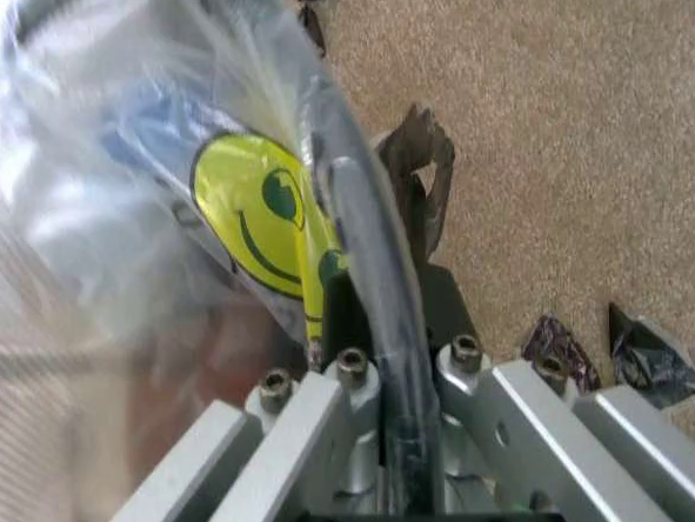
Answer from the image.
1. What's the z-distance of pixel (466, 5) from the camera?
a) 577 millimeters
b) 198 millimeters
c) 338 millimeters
c
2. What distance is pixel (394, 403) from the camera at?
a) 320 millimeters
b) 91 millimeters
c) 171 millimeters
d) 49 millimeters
b
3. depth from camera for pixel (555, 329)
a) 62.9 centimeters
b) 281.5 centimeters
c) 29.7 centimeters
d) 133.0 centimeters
c
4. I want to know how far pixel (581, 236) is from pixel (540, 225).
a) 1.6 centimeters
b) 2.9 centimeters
b
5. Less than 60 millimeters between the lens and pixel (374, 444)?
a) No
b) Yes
a
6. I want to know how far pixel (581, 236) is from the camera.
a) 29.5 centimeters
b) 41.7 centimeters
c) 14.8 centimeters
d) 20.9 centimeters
a
